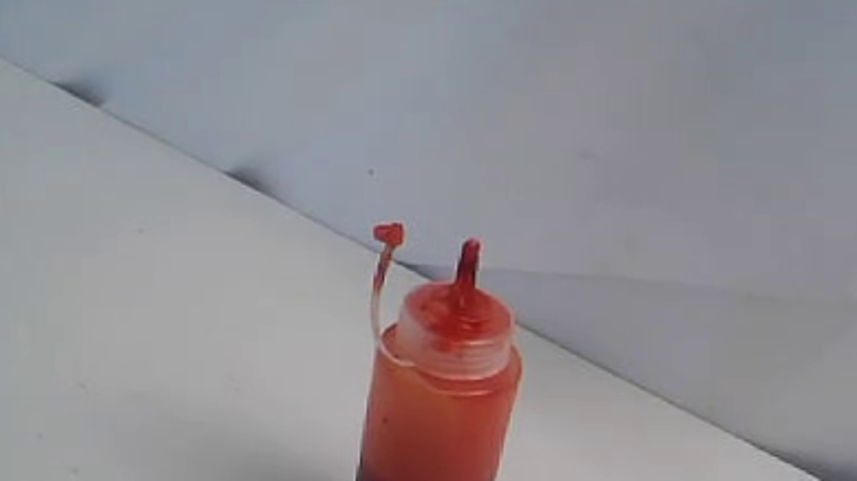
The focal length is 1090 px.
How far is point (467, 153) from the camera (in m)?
0.788
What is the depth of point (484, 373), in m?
0.493
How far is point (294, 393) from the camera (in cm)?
70.1
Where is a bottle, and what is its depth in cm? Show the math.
Location: (431, 455)
Edges: (366, 417), (507, 430)
Apparent span = √((507 - 366)² + (430 - 417)²) = 142 px
Physical span ≈ 6.7 cm
Depth = focal length · physical span / apparent span = 1090 · 6.7 / 142 = 51.4 cm
